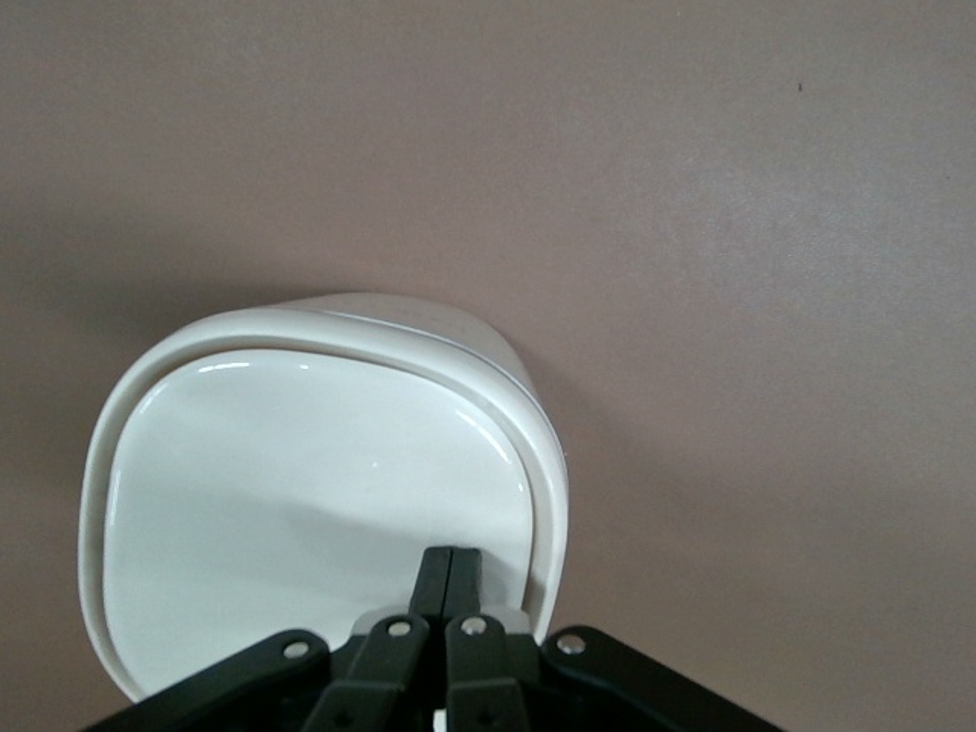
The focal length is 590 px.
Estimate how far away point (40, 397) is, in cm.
27.8
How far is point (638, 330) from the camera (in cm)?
27.0
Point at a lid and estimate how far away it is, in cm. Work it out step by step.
Location: (282, 456)
Edges: (81, 521), (558, 448)
Apparent span = √((558 − 81)² + (521 − 448)²) = 483 px
Real span ≈ 12.5 cm
Distance = focal length × real span ÷ apparent span = 590 × 12.5 ÷ 483 = 15.3 cm
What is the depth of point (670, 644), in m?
0.30
